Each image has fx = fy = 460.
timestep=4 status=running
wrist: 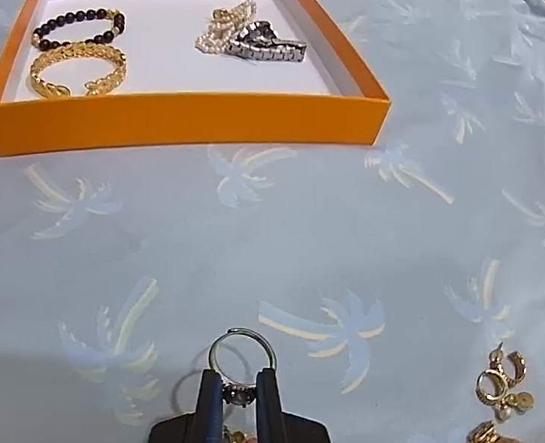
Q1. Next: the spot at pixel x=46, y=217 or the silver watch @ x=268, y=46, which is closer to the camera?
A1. spot at pixel x=46, y=217

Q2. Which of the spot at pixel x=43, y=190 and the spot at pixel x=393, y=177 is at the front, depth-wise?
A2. spot at pixel x=43, y=190

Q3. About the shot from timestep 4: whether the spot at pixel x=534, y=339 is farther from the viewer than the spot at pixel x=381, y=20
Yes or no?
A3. No

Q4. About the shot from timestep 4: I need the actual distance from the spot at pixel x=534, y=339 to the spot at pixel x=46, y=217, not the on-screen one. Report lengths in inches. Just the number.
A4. 9.1

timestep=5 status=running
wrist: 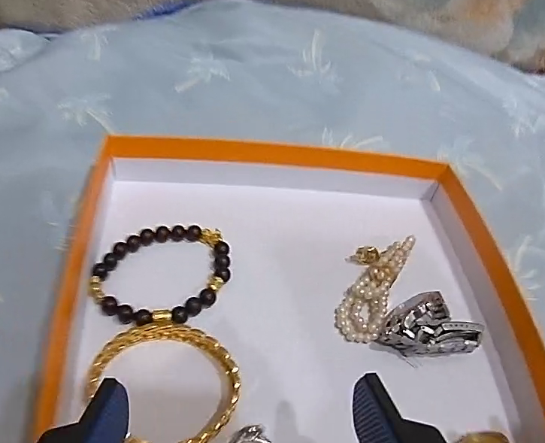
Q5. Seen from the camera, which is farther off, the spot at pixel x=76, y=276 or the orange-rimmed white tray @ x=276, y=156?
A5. orange-rimmed white tray @ x=276, y=156

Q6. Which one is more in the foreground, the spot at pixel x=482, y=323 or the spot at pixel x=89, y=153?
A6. spot at pixel x=482, y=323

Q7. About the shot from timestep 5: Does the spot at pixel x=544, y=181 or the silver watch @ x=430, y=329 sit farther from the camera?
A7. spot at pixel x=544, y=181

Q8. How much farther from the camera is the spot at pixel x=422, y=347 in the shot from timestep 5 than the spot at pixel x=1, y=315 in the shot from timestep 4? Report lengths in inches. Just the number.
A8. 2.1

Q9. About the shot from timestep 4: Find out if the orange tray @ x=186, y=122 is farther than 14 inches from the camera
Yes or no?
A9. No

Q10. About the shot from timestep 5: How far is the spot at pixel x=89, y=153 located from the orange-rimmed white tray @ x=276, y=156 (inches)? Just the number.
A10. 4.5

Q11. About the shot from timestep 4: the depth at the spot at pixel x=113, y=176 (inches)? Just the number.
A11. 8.1

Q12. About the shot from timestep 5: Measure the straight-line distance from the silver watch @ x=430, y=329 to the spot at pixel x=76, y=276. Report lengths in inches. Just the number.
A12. 6.4

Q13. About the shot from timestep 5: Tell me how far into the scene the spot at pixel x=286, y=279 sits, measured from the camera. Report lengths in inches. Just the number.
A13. 8.9

